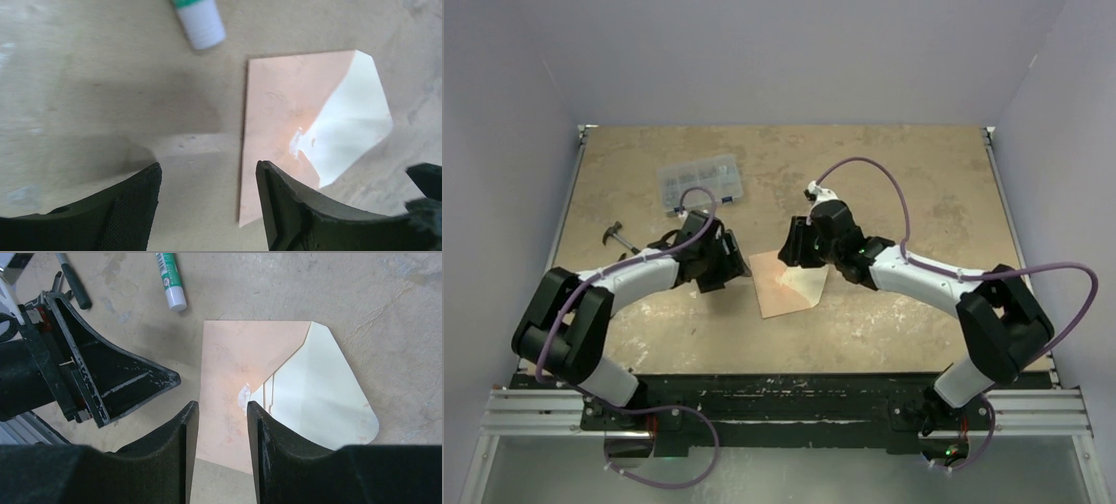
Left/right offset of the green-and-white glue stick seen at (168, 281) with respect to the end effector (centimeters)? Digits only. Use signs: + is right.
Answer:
-5.9
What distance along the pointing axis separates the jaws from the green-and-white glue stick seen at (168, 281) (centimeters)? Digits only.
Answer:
16.7
